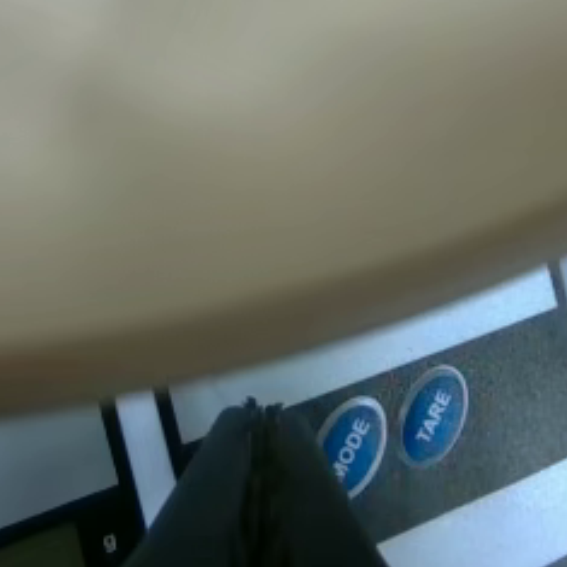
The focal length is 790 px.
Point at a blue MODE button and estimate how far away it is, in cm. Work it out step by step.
Position in the image: (353, 435)
Opposite edges: (340, 404), (374, 473)
Apparent span = √((374 - 340)² + (473 - 404)²) = 77 px
Physical span ≈ 1.2 cm
Depth = focal length × physical span / apparent span = 790 × 1.2 / 77 = 12.3 cm
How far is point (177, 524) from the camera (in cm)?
6.5
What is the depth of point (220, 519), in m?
0.066
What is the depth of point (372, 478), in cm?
11.3
